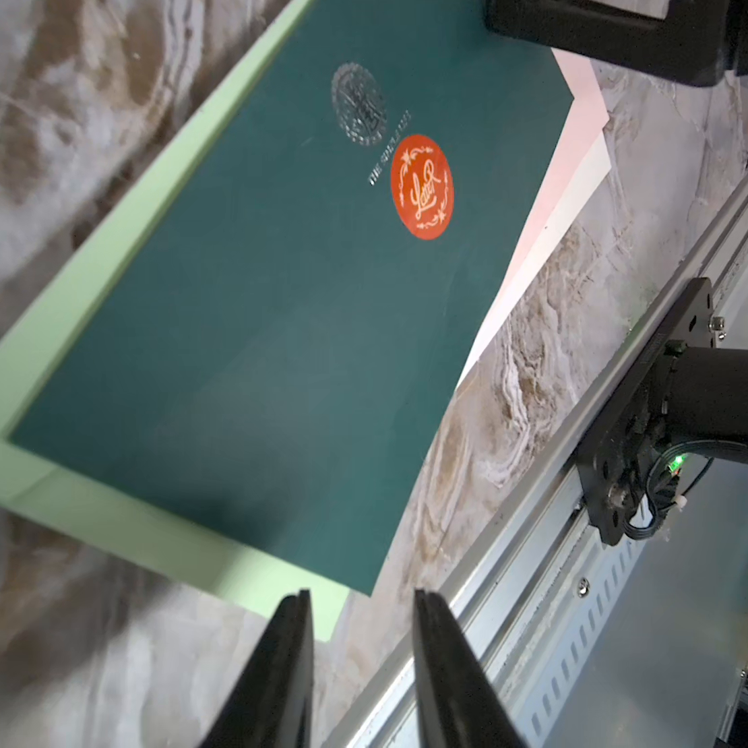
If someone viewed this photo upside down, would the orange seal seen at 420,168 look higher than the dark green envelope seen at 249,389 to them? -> no
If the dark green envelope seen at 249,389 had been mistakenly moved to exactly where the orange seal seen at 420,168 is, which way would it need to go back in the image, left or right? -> left
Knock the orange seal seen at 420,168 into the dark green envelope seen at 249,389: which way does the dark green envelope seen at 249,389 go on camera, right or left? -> left
